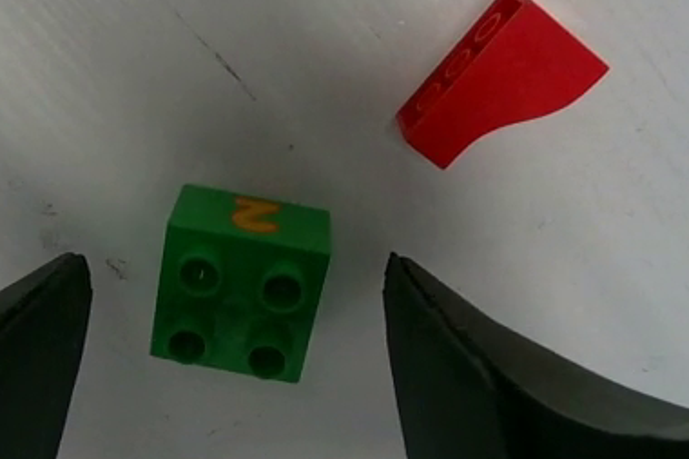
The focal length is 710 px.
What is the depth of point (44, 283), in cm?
12.3
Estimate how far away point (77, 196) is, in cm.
15.3
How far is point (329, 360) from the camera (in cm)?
16.5
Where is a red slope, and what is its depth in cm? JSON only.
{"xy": [501, 77], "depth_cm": 12.2}
